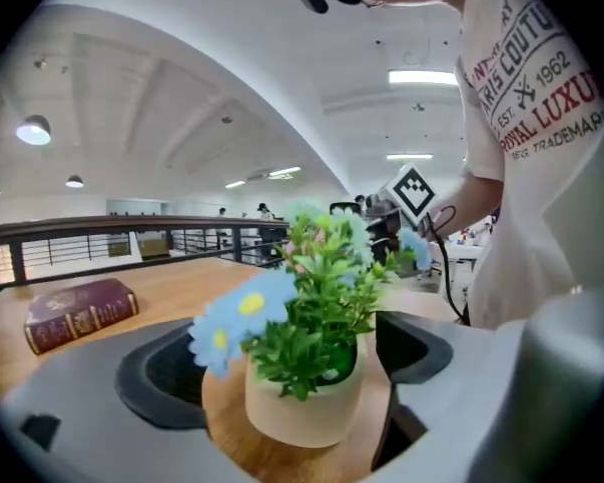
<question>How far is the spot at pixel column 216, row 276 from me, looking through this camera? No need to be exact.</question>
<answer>approximately 18 in</answer>
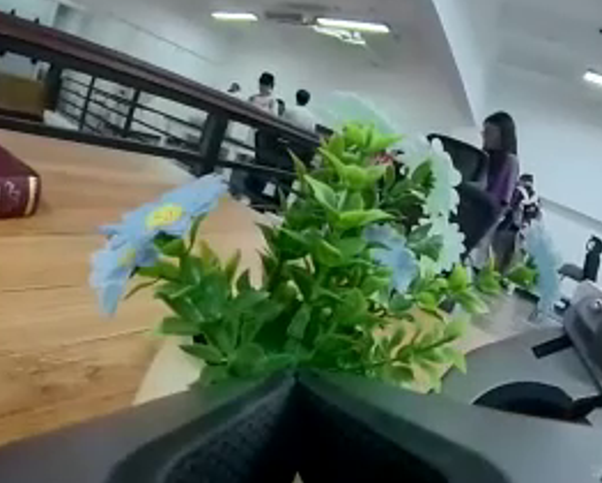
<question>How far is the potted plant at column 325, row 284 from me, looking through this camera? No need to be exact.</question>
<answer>approximately 5 in</answer>
